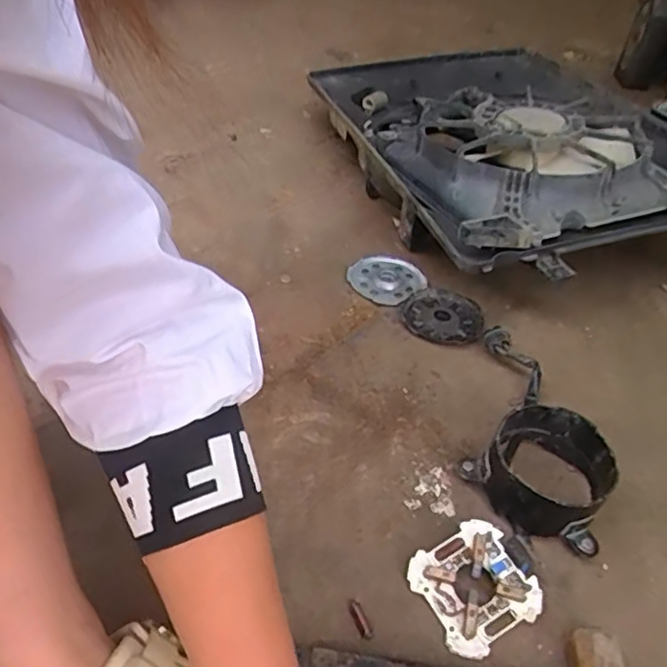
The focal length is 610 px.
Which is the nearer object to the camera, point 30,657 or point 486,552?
point 30,657

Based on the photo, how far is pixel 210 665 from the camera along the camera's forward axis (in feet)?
0.906

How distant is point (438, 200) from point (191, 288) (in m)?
0.663

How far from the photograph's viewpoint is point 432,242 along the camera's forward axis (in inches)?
34.44

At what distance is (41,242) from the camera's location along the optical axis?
24.4 centimetres

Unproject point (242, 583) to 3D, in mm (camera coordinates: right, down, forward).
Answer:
(-42, 116, 284)

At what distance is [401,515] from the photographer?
0.572 m

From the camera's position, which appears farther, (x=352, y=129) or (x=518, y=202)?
(x=352, y=129)

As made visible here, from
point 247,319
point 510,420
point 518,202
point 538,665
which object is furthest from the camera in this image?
point 518,202

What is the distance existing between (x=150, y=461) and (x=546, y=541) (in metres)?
0.408

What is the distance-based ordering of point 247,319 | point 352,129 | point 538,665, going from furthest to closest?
point 352,129 → point 538,665 → point 247,319

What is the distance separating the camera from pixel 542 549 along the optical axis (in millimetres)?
555

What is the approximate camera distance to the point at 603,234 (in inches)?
32.20

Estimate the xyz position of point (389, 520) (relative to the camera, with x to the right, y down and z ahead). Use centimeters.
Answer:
(5.2, 17.3, 56.7)

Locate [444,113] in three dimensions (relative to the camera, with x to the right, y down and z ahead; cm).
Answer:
(19.2, -37.9, 105.3)

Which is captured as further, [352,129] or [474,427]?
[352,129]

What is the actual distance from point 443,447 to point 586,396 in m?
0.203

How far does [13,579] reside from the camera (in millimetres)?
317

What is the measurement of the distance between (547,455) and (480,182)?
38.4 cm

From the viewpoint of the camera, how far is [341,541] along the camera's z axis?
1.778 ft

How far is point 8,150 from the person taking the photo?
0.227m

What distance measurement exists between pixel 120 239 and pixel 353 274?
61.7 centimetres

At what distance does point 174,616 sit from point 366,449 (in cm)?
35.0
